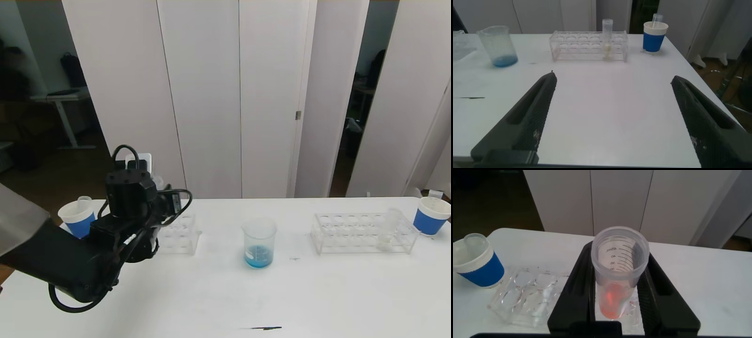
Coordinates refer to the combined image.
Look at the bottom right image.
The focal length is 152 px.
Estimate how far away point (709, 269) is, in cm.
34.8
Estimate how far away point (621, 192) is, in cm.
103.3
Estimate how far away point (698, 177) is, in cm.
73.0
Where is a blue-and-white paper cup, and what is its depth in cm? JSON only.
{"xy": [478, 261], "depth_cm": 26.5}
